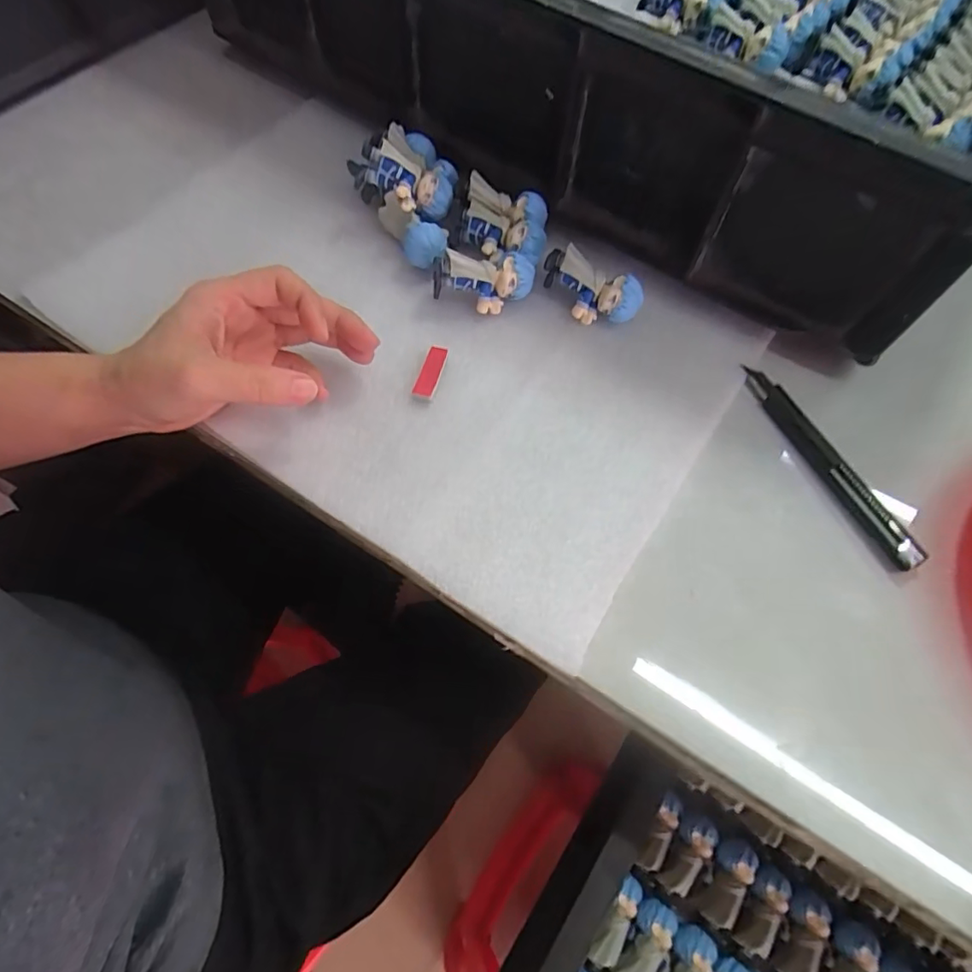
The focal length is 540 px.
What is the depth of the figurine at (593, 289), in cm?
33.8
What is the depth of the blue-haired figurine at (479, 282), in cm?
33.9
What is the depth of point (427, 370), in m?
0.321
